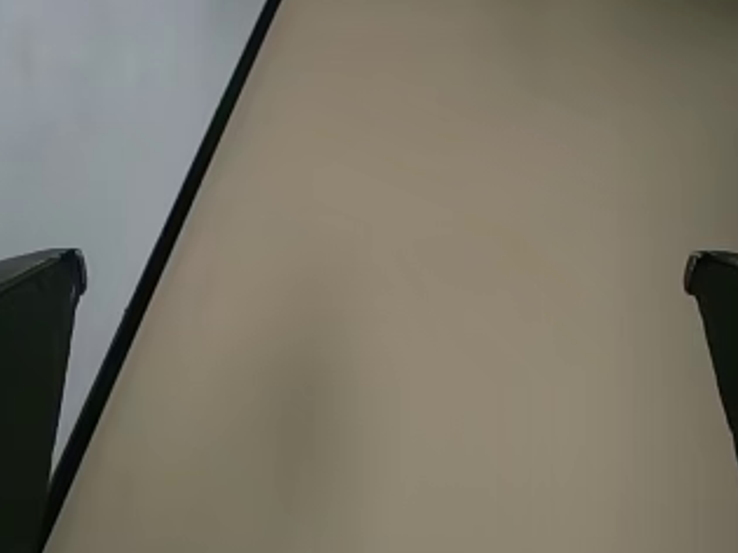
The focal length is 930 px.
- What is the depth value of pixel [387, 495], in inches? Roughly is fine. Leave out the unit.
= 8
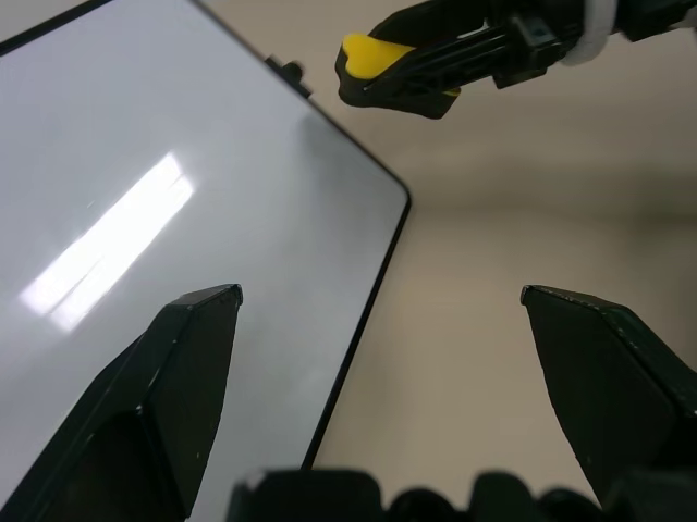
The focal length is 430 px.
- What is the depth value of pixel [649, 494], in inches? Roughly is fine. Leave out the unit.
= 2
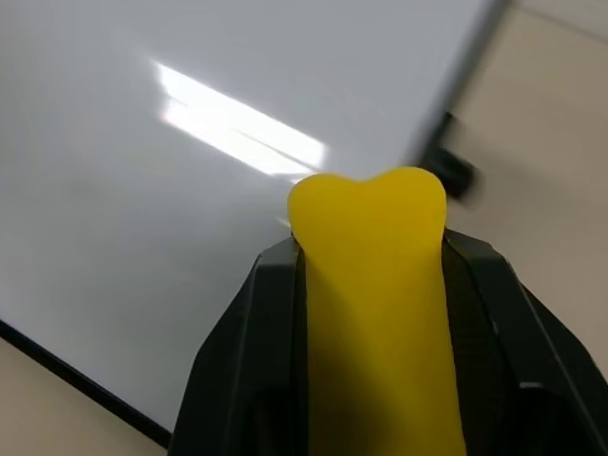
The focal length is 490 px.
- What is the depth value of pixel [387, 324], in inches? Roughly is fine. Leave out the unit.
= 4
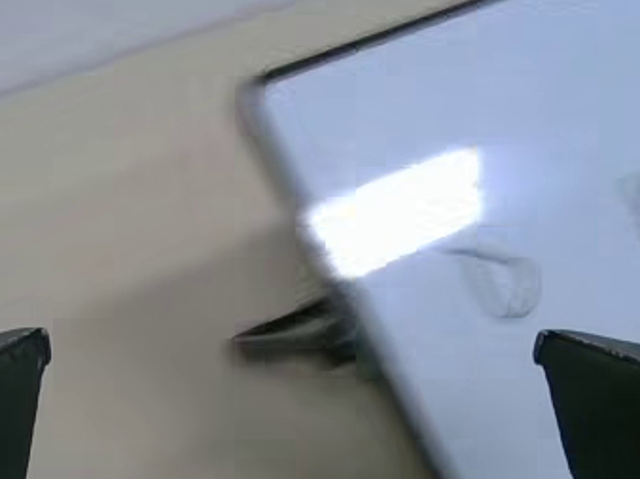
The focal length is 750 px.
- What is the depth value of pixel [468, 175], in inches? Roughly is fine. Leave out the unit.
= 10
